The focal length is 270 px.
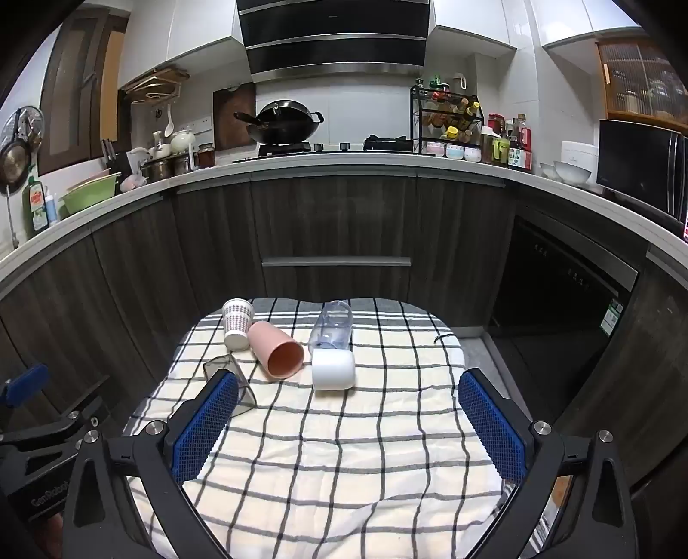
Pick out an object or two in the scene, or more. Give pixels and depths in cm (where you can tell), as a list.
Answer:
- small table [430, 387]: 42.0 cm
- white cup [332, 369]: 39.2 cm
- pink cup [276, 355]
- smoky cup [240, 374]

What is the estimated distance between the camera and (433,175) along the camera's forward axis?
83.8 cm

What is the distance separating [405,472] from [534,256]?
32.26 inches

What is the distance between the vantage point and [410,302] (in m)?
1.12

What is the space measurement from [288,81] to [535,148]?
129.1cm

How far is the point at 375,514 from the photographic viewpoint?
236 millimetres

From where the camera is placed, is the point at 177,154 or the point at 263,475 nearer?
the point at 263,475

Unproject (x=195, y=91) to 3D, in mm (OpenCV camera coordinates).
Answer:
(-920, -1226, 1036)

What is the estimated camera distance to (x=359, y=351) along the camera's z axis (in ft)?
1.67

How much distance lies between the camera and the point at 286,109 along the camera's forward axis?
0.85 metres

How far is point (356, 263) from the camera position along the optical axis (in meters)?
1.03

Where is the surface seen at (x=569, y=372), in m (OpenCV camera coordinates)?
(0.633, 0.219, 0.538)

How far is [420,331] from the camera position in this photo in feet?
1.80

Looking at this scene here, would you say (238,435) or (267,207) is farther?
(267,207)

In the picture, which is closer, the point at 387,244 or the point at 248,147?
the point at 387,244

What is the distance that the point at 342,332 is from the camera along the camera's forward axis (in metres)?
0.48

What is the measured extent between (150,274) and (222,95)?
112.0 cm

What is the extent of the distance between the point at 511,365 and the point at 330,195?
37.77 inches
